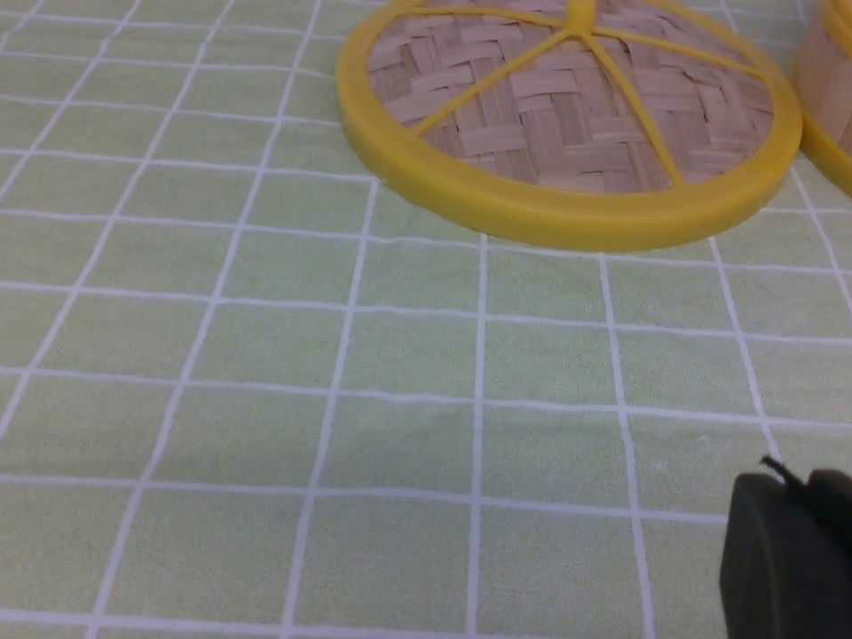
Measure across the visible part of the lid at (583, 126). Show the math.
Physical size ≈ 20.7 cm
Endpoints: (344, 126), (800, 126)
Size in pixels = 800 - 344 = 456 px
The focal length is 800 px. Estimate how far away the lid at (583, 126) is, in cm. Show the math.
Depth = focal length * physical size / size in pixels = 800 * 20.7 / 456 = 36.3 cm
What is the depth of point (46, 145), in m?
0.339
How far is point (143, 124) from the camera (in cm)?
35.6
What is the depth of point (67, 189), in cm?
31.9
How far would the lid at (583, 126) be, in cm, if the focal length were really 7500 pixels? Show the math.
Depth = focal length * physical size / size in pixels = 7500 * 20.7 / 456 = 340.5 cm
